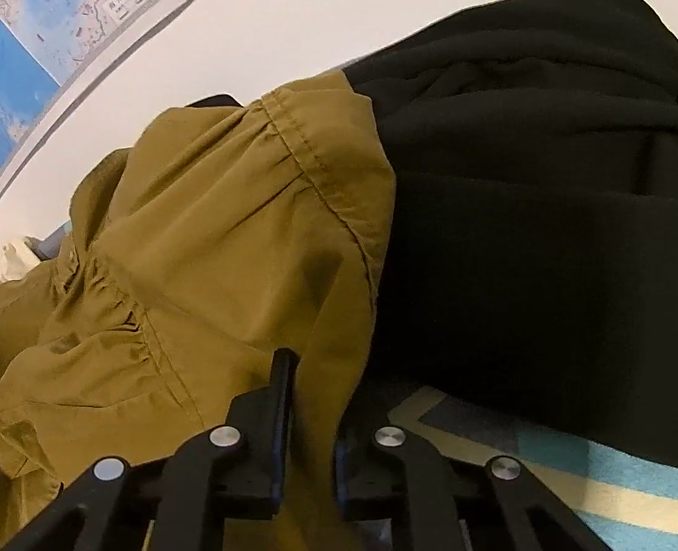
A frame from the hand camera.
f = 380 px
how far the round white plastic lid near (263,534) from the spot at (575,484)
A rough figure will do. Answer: not in frame
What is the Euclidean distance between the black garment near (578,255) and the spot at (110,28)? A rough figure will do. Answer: 305 millimetres
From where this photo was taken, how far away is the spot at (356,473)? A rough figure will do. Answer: 72 millimetres
